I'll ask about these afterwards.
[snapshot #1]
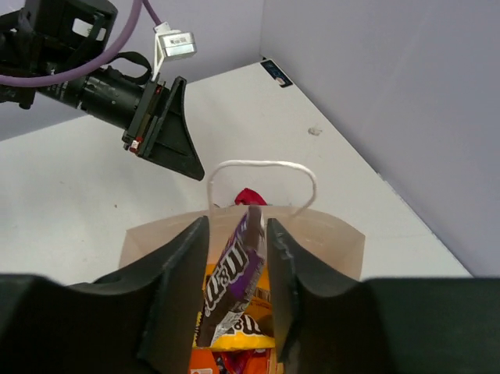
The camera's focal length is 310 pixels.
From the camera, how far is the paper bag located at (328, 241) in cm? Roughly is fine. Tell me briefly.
About 30 centimetres from the camera.
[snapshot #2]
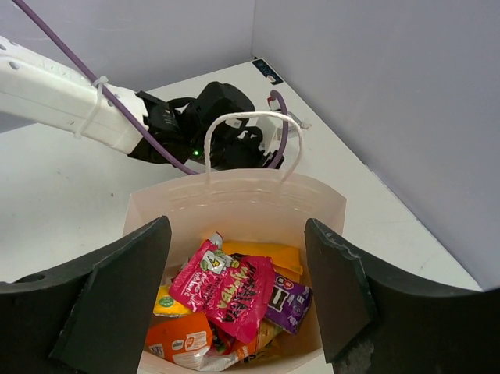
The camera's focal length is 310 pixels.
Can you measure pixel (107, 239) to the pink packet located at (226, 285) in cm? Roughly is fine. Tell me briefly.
30 centimetres
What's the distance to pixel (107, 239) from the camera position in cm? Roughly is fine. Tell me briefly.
Estimated at 52 centimetres.
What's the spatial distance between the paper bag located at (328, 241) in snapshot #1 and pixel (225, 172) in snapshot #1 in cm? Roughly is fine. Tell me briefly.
~35 centimetres
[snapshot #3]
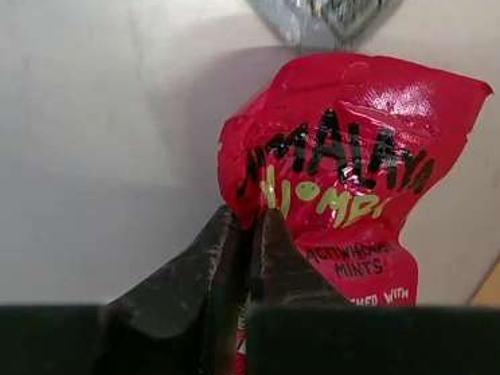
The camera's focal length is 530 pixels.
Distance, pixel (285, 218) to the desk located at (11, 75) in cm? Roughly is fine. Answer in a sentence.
It's about 7 centimetres.
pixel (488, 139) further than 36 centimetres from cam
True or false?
False.
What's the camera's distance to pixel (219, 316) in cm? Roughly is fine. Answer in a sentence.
I'd say 8 centimetres.
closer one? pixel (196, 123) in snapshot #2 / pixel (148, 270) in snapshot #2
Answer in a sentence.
Pixel (148, 270) in snapshot #2 is closest.
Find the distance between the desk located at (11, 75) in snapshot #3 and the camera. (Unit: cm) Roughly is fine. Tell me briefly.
12 centimetres, roughly.
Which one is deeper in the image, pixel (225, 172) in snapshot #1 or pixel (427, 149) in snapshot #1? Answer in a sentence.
Pixel (225, 172) in snapshot #1 is deeper.
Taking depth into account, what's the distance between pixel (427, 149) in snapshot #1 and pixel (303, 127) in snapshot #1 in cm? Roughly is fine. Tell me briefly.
26 centimetres
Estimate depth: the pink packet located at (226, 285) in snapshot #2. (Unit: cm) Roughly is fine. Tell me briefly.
32 centimetres.
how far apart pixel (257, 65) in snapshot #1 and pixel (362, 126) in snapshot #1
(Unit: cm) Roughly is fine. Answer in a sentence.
It's about 33 centimetres.
